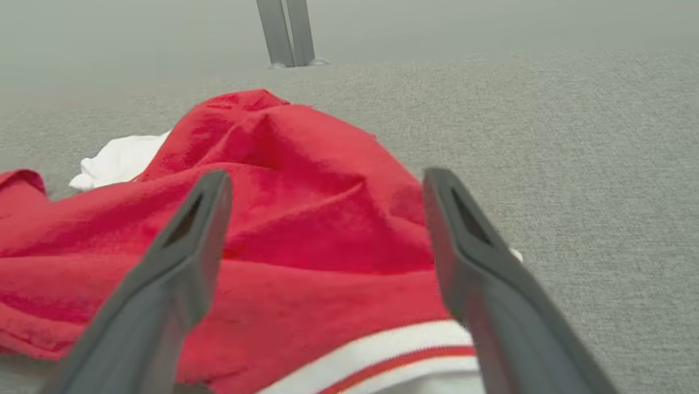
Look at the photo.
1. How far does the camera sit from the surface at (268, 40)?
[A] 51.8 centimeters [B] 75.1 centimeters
B
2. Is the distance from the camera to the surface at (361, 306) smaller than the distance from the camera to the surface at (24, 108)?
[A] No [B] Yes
B
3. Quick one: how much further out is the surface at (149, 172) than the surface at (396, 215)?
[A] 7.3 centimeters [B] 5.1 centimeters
A
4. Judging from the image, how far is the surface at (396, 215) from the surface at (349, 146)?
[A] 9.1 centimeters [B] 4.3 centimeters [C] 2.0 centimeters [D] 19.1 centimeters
B
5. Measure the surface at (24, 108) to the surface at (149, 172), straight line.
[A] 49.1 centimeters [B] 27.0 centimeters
B
